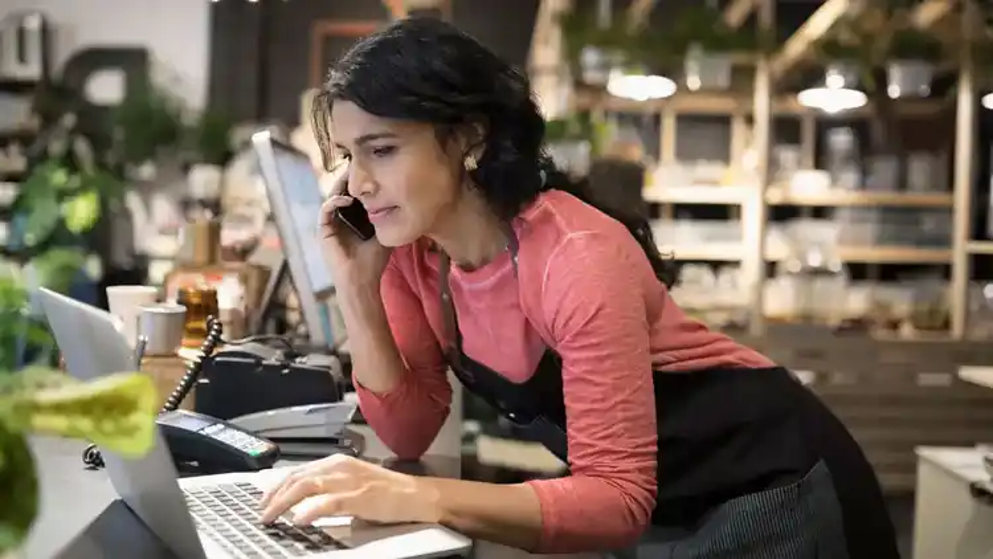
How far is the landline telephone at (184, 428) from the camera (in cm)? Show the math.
Opposite edges: (83, 451), (279, 450)
True span across the line of sight ≈ 22.9 cm
Span in the image = √((279 − 83)² + (451 − 450)²) = 196 px
Focal length ≈ 1040 px
Distance from the camera = focal length × true span ÷ span in the image = 1040 × 22.9 ÷ 196 = 121.5 cm
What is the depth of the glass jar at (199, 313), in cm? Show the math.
Opposite edges: (193, 286), (198, 346)
True span across the line of sight ≈ 10.0 cm
Span in the image = √((198 − 193)² + (346 − 286)²) = 60 px
Distance from the camera = focal length × true span ÷ span in the image = 1040 × 10.0 ÷ 60 = 173.3 cm
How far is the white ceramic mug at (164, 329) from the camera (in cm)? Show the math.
Opposite edges: (161, 303), (161, 355)
True span across the line of sight ≈ 7.8 cm
Span in the image = 355 − 303 = 52 px
Distance from the camera = focal length × true span ÷ span in the image = 1040 × 7.8 ÷ 52 = 156.0 cm
